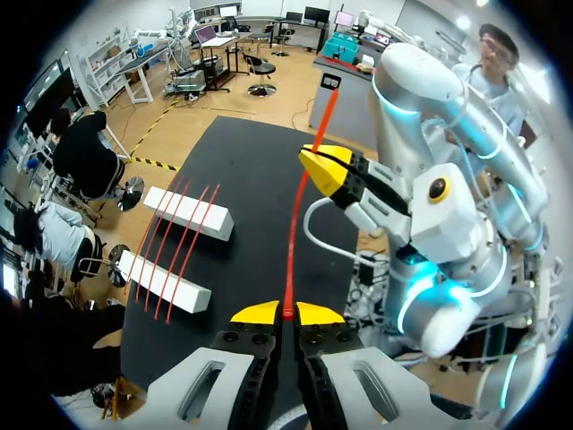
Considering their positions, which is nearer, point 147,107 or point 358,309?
point 358,309

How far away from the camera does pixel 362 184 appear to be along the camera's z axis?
6.39 inches

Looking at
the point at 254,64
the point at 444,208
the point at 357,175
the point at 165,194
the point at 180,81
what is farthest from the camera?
the point at 180,81

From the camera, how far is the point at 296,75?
89.80 inches

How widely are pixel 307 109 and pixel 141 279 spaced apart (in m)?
2.23

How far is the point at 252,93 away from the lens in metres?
1.96

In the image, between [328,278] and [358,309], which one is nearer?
[328,278]

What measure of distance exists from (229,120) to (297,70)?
263.0 cm

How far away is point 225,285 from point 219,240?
0.14 m

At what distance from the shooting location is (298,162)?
68.5 cm

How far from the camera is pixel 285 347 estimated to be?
1.493 ft

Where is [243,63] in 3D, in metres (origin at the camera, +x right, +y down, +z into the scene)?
(-0.841, -2.780, 2.378)

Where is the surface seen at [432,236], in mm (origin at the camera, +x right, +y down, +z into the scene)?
(120, 13, 128)

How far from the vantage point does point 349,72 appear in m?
1.13

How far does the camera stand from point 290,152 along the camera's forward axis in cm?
69.9

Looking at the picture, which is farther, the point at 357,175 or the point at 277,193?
the point at 277,193

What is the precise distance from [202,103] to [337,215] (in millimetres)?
2298

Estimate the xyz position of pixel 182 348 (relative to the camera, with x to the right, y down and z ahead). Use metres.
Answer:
(-0.327, 0.379, 0.405)

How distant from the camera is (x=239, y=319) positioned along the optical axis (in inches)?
3.14

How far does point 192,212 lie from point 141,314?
396 mm

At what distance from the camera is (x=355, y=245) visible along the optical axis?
23.47 inches

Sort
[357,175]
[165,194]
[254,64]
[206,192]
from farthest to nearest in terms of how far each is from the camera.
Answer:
[254,64] → [206,192] → [165,194] → [357,175]

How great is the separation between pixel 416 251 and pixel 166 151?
2.11 meters
